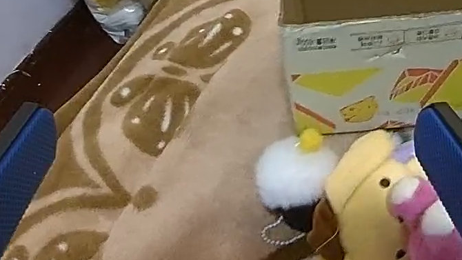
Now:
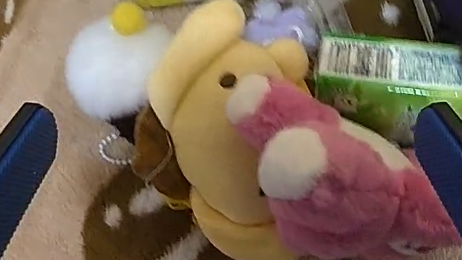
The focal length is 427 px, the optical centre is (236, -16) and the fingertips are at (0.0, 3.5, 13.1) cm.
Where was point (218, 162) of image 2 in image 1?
[371, 236]
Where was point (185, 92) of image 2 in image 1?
[355, 189]
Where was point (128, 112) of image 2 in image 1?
[306, 203]
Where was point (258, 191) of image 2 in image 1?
[398, 254]
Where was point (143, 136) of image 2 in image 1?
[319, 219]
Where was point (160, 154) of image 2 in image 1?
[330, 231]
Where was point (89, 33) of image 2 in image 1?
[277, 148]
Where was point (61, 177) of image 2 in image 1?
[229, 252]
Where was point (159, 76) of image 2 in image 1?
[336, 179]
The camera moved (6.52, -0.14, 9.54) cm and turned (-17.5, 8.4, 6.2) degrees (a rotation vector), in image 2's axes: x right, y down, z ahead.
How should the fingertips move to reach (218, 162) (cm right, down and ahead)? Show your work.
Match in image 1: (371, 236)
Lens distortion: too large to triangulate
Depth ≈ 15.7 cm
Right of the camera ≈ -0.7 cm
Down from the camera ≈ 7.0 cm
Offset = (right, down, depth) − fingertips = (-0.7, 7.0, 15.7) − (0.0, 3.5, 13.1) = (-0.7, 3.5, 2.6) cm
Between the fingers? no
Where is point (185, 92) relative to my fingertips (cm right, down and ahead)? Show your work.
Match in image 1: (355, 189)
Lens distortion: too large to triangulate
Depth ≈ 16.7 cm
Right of the camera = (x − centre x) × depth / focal length = (185 − 236) × 16.7 / 427 = -2.0 cm
Down from the camera = (y − centre y) × depth / focal length = (92 − (-16)) × 16.7 / 427 = 4.2 cm
Offset = (right, down, depth) − fingertips = (-2.0, 4.2, 16.7) − (0.0, 3.5, 13.1) = (-2.0, 0.7, 3.6) cm
Between the fingers? no
